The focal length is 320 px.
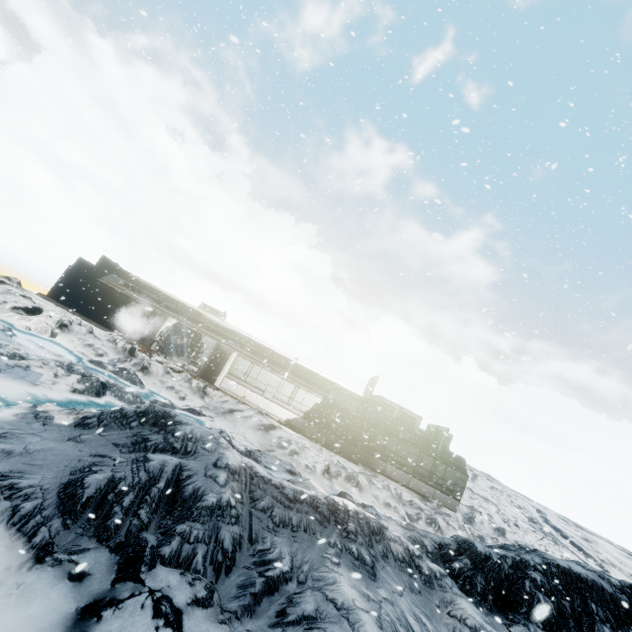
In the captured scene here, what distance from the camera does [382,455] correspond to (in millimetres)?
21578

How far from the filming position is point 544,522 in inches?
1395

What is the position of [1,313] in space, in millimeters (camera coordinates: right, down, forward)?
(-15241, -120, 15312)

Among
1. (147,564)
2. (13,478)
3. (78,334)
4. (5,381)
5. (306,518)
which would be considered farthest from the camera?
(78,334)

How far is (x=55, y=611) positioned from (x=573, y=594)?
1313 centimetres

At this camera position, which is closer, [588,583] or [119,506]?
[119,506]

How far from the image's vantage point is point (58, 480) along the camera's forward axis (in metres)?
5.06

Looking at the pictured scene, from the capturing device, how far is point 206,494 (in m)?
5.58

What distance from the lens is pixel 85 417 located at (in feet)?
24.2

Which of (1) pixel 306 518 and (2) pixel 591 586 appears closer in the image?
(1) pixel 306 518

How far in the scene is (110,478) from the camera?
16.9ft

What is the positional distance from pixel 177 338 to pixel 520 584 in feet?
103

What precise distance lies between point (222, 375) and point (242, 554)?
1799 cm

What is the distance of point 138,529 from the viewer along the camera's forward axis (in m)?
4.72

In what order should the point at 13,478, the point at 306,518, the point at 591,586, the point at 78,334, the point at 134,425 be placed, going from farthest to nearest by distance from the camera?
the point at 78,334
the point at 591,586
the point at 134,425
the point at 306,518
the point at 13,478

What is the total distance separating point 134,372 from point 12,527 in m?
13.1

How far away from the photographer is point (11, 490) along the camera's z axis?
4648 mm

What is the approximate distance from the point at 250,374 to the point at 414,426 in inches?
509

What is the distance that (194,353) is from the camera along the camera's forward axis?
29.3 metres

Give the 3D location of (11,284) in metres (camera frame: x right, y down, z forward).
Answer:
(-18.20, -1.86, 18.88)

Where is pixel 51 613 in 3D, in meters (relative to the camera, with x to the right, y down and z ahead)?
(-2.89, 3.26, 3.46)

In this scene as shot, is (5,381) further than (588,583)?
No

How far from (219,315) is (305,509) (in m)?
24.3
